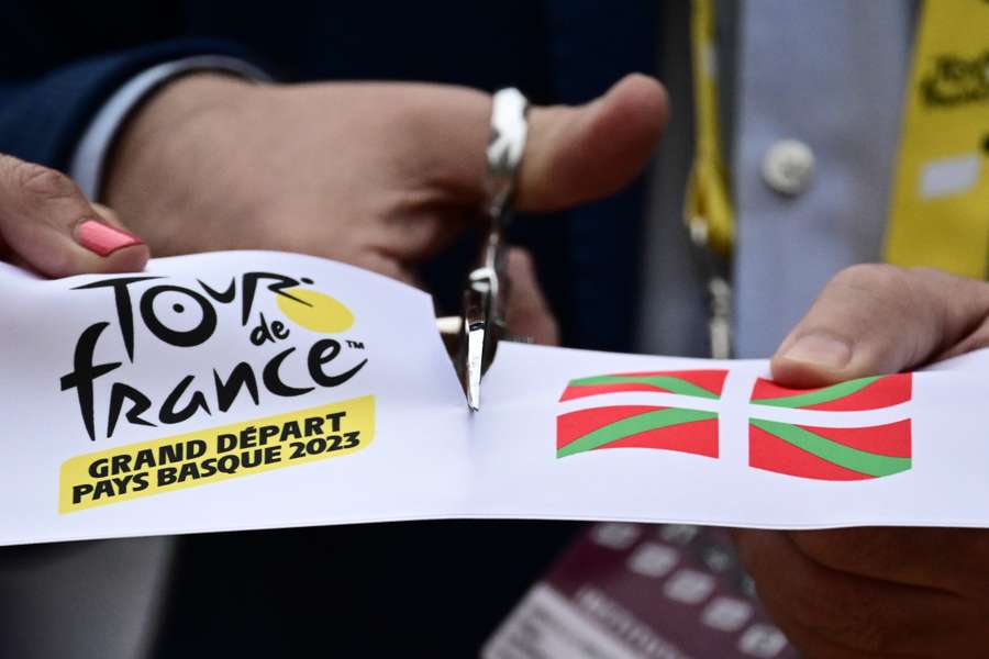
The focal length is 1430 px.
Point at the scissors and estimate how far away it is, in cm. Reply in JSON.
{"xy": [491, 250], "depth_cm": 39.1}
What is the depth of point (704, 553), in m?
0.422
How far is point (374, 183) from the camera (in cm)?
41.6
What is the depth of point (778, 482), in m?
0.308
